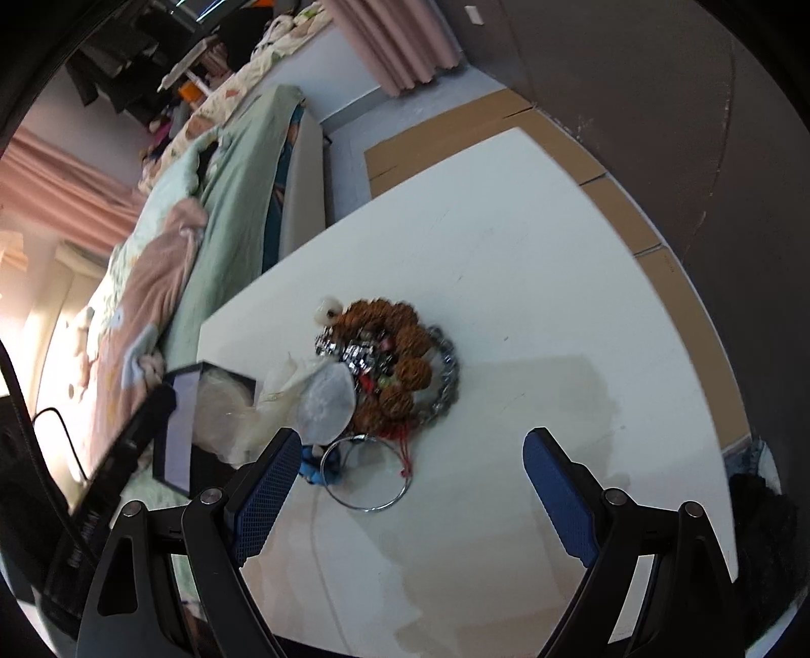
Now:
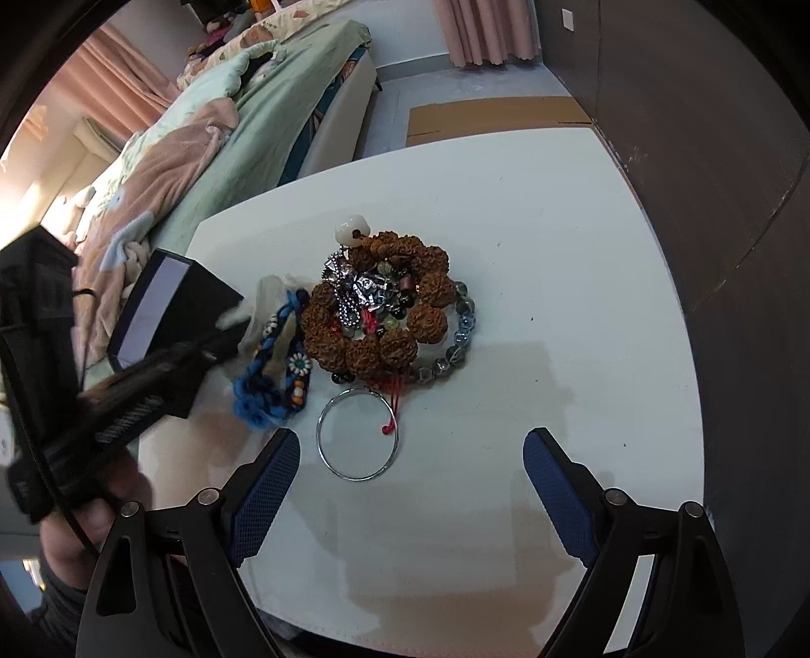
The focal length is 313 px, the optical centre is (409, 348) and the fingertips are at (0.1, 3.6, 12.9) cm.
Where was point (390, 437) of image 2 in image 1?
[407, 478]
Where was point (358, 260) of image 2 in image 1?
[342, 334]
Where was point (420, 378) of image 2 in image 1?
[422, 421]
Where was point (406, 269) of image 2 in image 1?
[383, 330]
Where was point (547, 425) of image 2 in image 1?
[545, 425]
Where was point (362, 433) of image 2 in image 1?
[386, 479]
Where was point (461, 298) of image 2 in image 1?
[438, 341]
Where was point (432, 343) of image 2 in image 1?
[424, 388]
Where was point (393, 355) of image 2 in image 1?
[393, 410]
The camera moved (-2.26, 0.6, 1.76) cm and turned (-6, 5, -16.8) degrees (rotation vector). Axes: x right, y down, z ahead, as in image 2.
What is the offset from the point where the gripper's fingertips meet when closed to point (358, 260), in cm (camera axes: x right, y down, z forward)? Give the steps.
Match in image 1: (342, 334)
Lens distortion: small
Corrected for the turn = (342, 334) rotated by (6, -5, 16.8) degrees = (324, 277)
Parallax in x = 324 − 358 = -34 px
Pixels from centre = 324 − 409 = -85 px
Depth = (focal length × move right − pixels from centre × move ahead) ÷ parallax = (313 × (-2.26) − (-85) × 1.76) ÷ (-34) = (-707.38 − (-149.6)) ÷ (-34) = -557.78 ÷ (-34) = 16.4 cm
Right of the camera ≈ -2.8 cm
Down from the camera ≈ -4.8 cm
From the fingertips = (right, down, depth) − fingertips = (-2.8, -4.8, 16.4) − (0.1, 3.6, 12.9) = (-2.9, -8.4, 3.5) cm
Between the fingers? no
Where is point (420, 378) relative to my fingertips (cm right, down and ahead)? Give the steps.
Match in image 1: (422, 421)
Lens distortion: small
Corrected for the turn = (422, 421) rotated by (6, -5, 16.8) degrees = (378, 384)
Parallax in x = 378 − 420 = -42 px
Pixels from centre = 378 − 409 = -31 px
Depth = (focal length × move right − pixels from centre × move ahead) ÷ parallax = (313 × (-2.26) − (-31) × 1.76) ÷ (-42) = (-707.38 − (-54.56)) ÷ (-42) = -652.82 ÷ (-42) = 15.5 cm
Right of the camera = (x − centre x) × depth ÷ focal length = (420 − 409) × 15.5 ÷ 313 = 0.5 cm
Down from the camera = (y − centre y) × depth ÷ focal length = (378 − 348) × 15.5 ÷ 313 = 1.5 cm
From the fingertips = (right, down, depth) − fingertips = (0.5, 1.5, 15.5) − (0.1, 3.6, 12.9) = (0.4, -2.1, 2.6) cm
Between the fingers? no
